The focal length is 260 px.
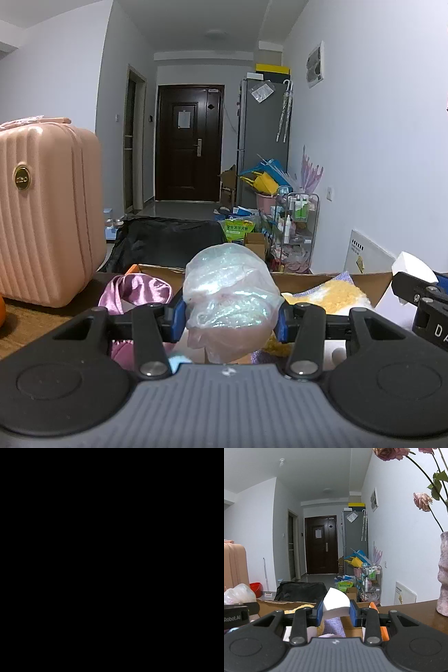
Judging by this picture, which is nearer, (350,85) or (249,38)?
(350,85)

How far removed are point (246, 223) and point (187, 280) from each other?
2.373 m

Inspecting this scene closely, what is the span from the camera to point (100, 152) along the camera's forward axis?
13.15 inches

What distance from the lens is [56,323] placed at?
0.829ft

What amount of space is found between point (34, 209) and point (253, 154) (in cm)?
265.3

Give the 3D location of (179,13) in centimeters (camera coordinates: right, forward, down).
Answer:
(-55.4, 234.2, -258.2)

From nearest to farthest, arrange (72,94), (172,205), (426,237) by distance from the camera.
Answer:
(426,237)
(72,94)
(172,205)

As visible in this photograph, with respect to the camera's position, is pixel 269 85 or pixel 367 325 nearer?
pixel 367 325

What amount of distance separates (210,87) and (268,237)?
3.184 m

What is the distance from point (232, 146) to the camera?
440.4 centimetres

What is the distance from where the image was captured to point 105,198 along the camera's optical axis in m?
2.630

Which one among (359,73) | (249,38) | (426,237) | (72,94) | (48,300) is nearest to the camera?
(48,300)

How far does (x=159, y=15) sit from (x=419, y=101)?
122.19 inches

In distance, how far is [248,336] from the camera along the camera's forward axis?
0.349 feet

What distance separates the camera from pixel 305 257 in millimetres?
1924

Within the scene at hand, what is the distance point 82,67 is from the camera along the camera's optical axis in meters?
1.965

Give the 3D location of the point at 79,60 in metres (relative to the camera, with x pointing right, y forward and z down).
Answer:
(-1.490, 1.937, -1.687)

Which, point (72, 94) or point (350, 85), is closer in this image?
point (350, 85)

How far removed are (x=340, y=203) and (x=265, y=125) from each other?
5.009 feet

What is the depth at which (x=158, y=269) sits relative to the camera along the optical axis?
28.0cm

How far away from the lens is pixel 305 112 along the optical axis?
2109 millimetres

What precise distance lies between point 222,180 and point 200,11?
2807mm

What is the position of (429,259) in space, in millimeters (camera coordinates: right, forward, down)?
(716, 683, 120)
